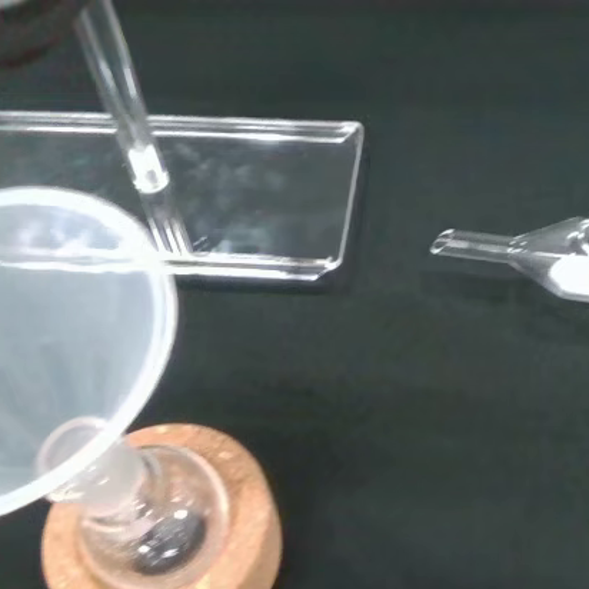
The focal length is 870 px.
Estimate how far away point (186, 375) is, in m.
0.38
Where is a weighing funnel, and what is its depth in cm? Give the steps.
Pixel: (586, 262)
Endpoints: (551, 294), (561, 222)
Size in pixels = sqrt((561 - 551)^2 + (294 - 222)^2) = 73 px
True size ≈ 3.2 cm
Distance = focal length * true size / size in pixels = 870 * 3.2 / 73 = 38.1 cm
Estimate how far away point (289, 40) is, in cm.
50.5
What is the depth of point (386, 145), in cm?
45.1
